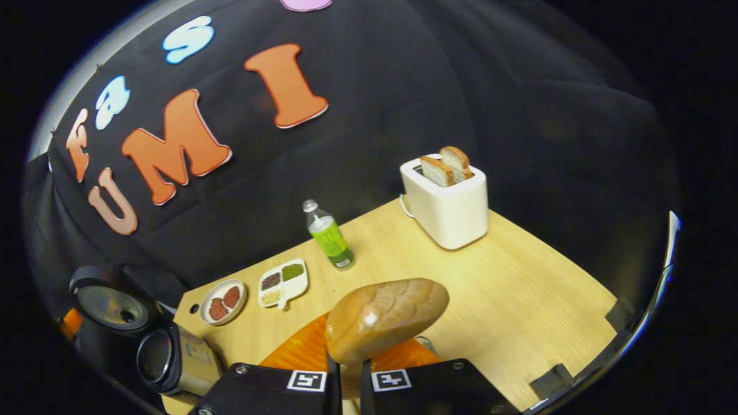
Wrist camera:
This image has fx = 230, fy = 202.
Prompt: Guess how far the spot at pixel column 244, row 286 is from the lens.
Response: roughly 56.2 centimeters

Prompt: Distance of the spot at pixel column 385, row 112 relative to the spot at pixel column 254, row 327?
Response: roughly 76.5 centimeters

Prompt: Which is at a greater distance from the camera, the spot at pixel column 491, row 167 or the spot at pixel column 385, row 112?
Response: the spot at pixel column 491, row 167

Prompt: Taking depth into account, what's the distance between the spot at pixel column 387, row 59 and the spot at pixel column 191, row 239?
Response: roughly 96.0 centimeters

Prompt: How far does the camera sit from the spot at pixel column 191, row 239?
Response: roughly 60.0 centimeters

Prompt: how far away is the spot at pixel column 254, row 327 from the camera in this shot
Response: roughly 40.5 centimeters

